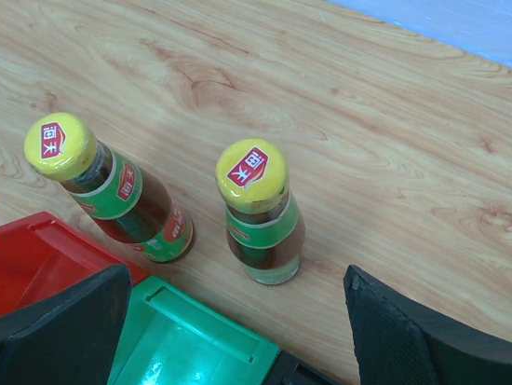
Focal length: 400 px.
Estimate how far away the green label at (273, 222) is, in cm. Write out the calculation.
Actual size ~ 3.9 cm
Opposite edges: (230, 233), (298, 216)
Size in the image = sqrt((298 - 230)**2 + (233 - 216)**2) = 70 px
Depth = focal length * actual size / size in the image = 400 * 3.9 / 70 = 22.3 cm
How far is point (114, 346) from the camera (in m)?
0.135
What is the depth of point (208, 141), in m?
0.396
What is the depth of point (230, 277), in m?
0.355
